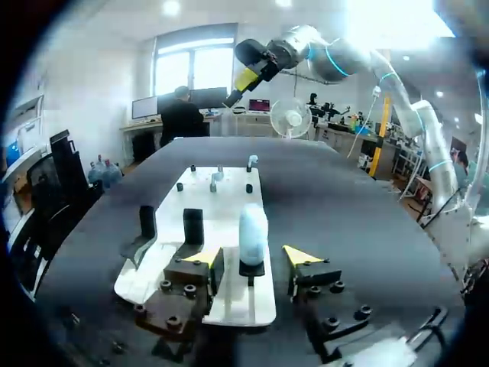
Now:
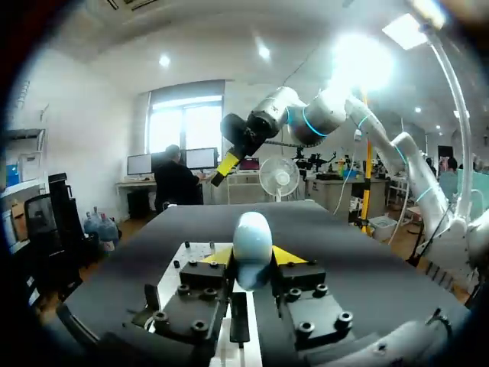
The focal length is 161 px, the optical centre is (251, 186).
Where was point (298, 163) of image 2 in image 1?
[310, 108]
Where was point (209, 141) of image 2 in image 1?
[219, 82]
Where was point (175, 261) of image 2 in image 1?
[178, 184]
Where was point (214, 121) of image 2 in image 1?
[225, 62]
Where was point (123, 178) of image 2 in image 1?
[128, 122]
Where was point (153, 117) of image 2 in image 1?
[160, 61]
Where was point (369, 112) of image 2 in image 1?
[392, 70]
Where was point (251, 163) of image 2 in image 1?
[262, 104]
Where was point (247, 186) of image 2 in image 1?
[255, 126]
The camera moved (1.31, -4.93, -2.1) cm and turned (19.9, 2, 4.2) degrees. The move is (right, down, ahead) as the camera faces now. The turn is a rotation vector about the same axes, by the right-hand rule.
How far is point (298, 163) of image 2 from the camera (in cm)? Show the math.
In image 1: (310, 108)
Lens distortion: too large to triangulate
Estimated depth ~ 178.5 cm
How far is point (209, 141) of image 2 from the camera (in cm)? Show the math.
In image 1: (219, 82)
Lens distortion: too large to triangulate
Estimated depth ~ 281.5 cm
